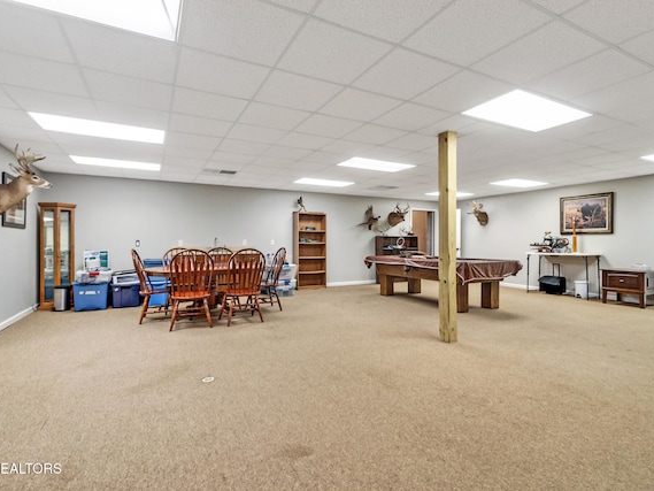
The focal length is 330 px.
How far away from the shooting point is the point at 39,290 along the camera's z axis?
563 cm

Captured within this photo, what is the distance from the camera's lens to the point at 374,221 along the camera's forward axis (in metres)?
9.33

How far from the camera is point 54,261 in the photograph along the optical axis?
223 inches

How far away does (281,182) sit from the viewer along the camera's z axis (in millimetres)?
7128

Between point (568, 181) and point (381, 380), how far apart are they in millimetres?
6650

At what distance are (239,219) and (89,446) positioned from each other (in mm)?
6265

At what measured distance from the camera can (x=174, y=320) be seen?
13.8 feet

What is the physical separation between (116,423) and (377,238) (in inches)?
311

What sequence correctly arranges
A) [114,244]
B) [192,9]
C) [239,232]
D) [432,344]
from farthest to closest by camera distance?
1. [239,232]
2. [114,244]
3. [432,344]
4. [192,9]

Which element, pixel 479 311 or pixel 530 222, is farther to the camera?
pixel 530 222

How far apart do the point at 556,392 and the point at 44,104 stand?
5.02 metres

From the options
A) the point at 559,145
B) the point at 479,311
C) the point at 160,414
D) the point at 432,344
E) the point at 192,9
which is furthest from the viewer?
the point at 479,311

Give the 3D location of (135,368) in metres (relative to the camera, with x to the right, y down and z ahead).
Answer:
(-1.72, 1.10, 2.97)

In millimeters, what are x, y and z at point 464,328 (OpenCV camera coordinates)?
(1821, 1091, 4392)

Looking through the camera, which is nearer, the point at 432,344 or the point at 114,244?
the point at 432,344

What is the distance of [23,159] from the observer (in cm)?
417

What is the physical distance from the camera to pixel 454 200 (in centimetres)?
381

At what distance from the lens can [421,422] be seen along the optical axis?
6.82 ft

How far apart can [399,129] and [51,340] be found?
4673 millimetres

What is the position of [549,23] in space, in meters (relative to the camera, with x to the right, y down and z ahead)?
(1.31, -1.31, 1.96)

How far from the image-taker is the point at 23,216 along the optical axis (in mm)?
5013

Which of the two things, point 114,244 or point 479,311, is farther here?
point 114,244

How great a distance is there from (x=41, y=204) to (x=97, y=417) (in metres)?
5.14
